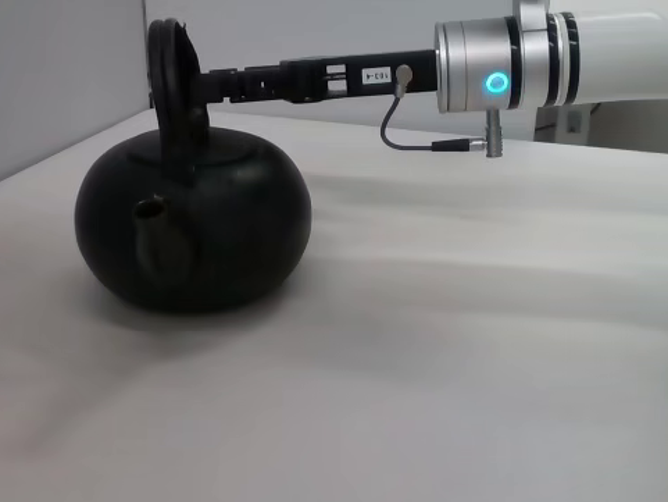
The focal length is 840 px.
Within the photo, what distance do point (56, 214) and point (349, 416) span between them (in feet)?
1.05

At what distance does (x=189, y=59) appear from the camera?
0.47 m

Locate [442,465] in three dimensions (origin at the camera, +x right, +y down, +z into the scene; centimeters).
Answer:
(4.6, 9.1, 36.1)

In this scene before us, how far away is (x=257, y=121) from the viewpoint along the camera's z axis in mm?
848

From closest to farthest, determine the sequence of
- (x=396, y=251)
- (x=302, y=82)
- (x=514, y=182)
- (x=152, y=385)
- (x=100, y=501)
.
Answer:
(x=100, y=501) → (x=152, y=385) → (x=302, y=82) → (x=396, y=251) → (x=514, y=182)

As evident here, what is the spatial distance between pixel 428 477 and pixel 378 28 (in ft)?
1.76

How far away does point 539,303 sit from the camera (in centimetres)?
49.3

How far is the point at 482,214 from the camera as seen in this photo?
0.62 metres

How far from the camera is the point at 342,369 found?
42.8 centimetres

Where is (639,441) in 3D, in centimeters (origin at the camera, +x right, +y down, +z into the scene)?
(13.5, 8.4, 37.6)

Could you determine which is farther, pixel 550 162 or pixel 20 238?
pixel 550 162

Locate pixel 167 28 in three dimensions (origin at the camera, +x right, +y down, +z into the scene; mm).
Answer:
(-87, -117, 446)

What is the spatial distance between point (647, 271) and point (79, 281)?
35.2 centimetres

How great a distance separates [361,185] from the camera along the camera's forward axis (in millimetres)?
678

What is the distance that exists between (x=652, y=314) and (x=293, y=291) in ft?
0.68

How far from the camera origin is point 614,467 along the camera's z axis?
1.181ft

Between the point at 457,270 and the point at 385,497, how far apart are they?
8.57 inches

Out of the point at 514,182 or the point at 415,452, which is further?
the point at 514,182

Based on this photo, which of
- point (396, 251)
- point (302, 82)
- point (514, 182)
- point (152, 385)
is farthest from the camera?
point (514, 182)

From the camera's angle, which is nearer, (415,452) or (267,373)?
(415,452)

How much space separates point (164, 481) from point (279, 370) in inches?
3.63

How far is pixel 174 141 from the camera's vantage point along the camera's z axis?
1.433 feet

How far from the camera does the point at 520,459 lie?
364 millimetres
